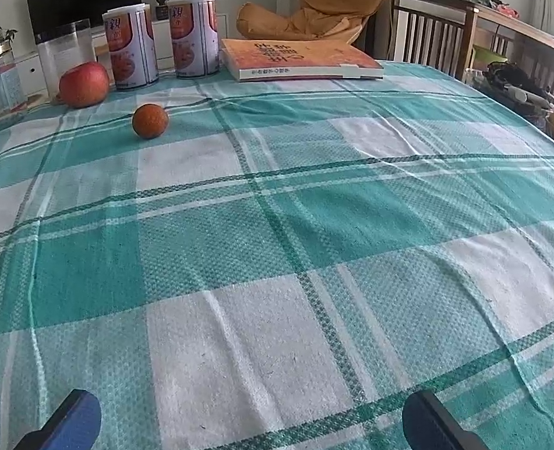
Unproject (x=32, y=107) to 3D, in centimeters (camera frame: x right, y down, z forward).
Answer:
(-36.4, -20.1, 44.0)

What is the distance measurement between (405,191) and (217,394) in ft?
0.623

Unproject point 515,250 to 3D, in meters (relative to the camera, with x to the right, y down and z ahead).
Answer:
(0.162, 0.010, 0.204)

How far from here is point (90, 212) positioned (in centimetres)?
21.8

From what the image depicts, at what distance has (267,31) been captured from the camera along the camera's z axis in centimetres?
176.6

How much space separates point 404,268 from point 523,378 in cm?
8.7

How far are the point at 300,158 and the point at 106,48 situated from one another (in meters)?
0.352

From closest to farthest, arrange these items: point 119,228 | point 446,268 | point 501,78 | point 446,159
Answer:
point 446,268 → point 119,228 → point 446,159 → point 501,78

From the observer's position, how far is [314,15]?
6.490ft

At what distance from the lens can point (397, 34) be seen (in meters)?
2.018

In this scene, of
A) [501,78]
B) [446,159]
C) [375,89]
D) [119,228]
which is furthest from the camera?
[501,78]

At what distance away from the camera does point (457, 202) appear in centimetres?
24.0

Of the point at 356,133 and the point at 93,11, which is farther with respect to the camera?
the point at 93,11

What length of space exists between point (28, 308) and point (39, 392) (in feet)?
0.182

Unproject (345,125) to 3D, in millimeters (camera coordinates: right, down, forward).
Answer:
(65, -95, 327)

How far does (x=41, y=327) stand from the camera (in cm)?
14.7

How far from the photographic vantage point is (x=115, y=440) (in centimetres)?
10.8

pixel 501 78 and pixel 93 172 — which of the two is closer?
pixel 93 172

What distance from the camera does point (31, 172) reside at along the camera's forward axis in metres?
0.277

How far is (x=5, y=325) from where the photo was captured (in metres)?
0.145

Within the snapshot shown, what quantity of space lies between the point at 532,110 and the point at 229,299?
2.510ft

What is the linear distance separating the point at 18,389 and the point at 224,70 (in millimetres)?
479
